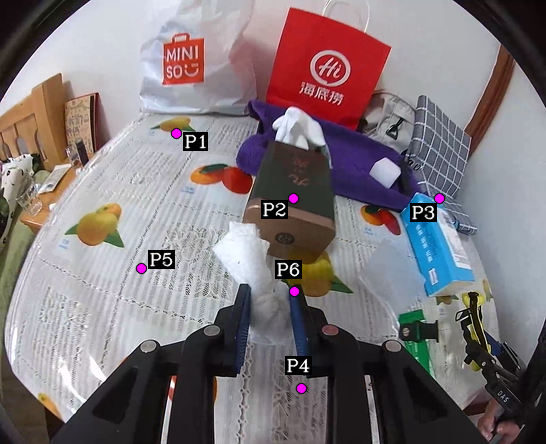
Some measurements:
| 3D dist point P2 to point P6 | 0.091 m |
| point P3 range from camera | 0.392 m |
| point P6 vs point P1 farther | Point P1 |
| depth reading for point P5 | 0.169 m |
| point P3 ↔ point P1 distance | 0.598 m |
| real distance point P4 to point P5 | 0.178 m |
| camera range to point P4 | 0.141 m |
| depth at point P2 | 0.176 m |
